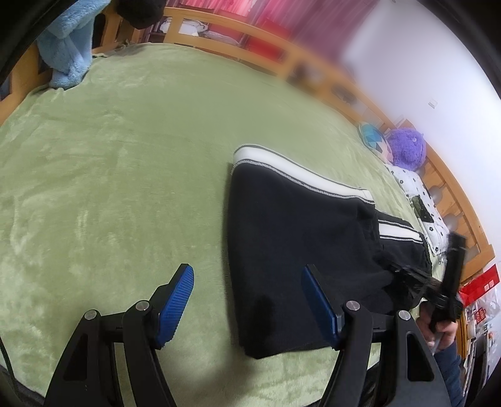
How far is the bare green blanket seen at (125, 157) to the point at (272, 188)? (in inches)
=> 8.0
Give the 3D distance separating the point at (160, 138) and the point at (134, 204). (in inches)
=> 5.3
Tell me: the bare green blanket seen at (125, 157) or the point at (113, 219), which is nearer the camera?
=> point at (113, 219)
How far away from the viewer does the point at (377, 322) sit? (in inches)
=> 2.5
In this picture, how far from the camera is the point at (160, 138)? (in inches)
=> 10.2
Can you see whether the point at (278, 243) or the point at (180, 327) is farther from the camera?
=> point at (278, 243)
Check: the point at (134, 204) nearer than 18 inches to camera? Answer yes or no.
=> Yes.
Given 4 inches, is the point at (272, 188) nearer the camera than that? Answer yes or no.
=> No.
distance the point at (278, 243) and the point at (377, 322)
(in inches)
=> 5.8
